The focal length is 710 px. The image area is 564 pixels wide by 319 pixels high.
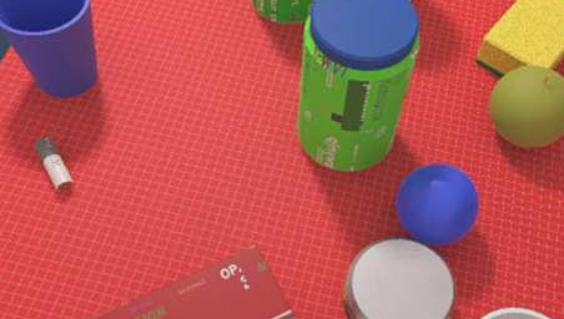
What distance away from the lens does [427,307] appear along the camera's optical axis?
0.523 m

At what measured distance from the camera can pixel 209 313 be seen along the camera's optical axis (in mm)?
478

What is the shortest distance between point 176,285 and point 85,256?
12.4 cm

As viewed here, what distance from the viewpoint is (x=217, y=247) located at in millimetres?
584

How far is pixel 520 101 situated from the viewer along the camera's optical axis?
1.962 feet

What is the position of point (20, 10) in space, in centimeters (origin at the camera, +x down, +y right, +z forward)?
(-12.7, -22.3, 63.2)

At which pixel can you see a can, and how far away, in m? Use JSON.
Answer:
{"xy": [399, 294], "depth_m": 0.528}

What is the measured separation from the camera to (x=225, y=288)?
1.599ft

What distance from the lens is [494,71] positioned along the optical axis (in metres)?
0.687

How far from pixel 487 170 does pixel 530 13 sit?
0.566ft

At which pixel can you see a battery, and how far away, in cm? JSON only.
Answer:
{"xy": [54, 165], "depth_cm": 60.7}

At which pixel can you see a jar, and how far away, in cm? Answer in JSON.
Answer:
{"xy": [356, 72], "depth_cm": 51.5}

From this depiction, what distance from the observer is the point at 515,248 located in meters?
0.589

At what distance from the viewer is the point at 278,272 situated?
574 millimetres

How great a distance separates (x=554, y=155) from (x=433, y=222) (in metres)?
0.174

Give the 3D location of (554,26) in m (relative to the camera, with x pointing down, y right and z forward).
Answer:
(-0.128, 0.263, 0.678)

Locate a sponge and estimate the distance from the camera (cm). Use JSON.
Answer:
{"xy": [533, 33], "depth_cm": 67.3}
